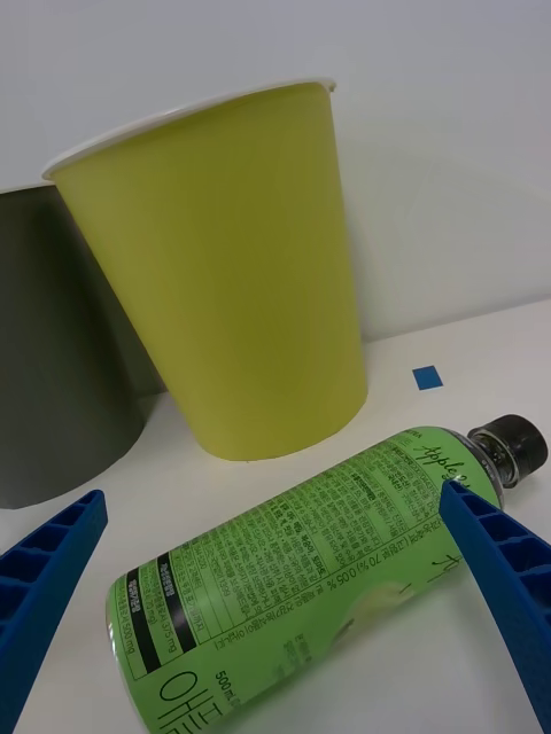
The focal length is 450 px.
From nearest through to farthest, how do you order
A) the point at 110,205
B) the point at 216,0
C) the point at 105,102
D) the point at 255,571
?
the point at 255,571 < the point at 110,205 < the point at 216,0 < the point at 105,102

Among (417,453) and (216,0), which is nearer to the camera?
(417,453)

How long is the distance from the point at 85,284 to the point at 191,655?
309 millimetres

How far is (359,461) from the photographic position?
0.658ft

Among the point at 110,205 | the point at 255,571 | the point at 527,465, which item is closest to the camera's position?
the point at 255,571

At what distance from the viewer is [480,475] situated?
188 mm

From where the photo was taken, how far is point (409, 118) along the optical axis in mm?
386

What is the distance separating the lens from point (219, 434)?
1.113 ft

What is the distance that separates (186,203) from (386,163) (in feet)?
0.774

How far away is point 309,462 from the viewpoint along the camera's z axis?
318 mm

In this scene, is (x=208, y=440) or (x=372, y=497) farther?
(x=208, y=440)

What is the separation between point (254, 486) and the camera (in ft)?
1.022

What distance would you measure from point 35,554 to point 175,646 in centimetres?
7.0

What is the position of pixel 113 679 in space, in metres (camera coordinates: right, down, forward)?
(-0.076, 0.147, 0.209)

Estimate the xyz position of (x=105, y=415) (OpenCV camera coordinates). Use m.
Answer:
(-0.145, 0.041, 0.386)

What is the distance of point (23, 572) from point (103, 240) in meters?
0.212

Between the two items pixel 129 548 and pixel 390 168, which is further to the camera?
pixel 390 168

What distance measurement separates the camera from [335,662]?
0.187 metres

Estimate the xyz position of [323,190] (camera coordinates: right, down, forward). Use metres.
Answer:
(0.031, -0.111, 0.281)

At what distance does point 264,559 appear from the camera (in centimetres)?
16.9

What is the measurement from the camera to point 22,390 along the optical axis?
0.332 m

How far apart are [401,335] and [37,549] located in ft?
1.346

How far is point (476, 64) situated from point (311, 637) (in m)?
0.432
